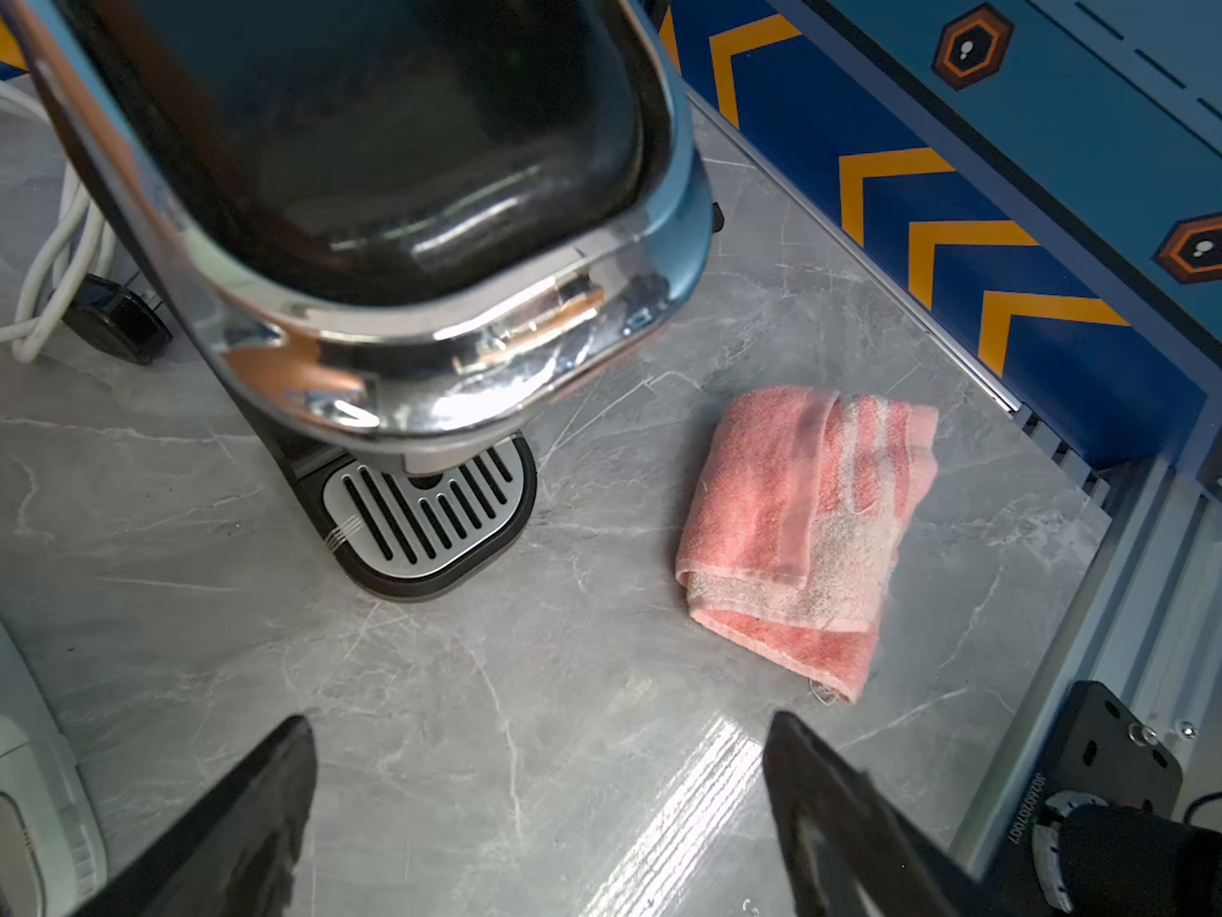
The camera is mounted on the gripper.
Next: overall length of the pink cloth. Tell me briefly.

It's about 14.5cm long.

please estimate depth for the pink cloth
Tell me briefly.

Around 27.5cm.

